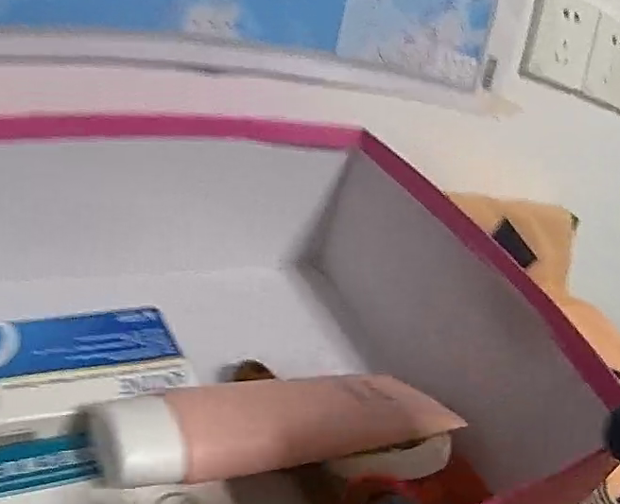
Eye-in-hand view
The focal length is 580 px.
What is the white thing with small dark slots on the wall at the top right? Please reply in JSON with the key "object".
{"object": "electrical wall socket"}
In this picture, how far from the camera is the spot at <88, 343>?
0.244 m.
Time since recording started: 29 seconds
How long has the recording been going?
29 seconds
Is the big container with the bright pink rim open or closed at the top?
It is open at the top.
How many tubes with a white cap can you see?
There is one tube with a white cap.
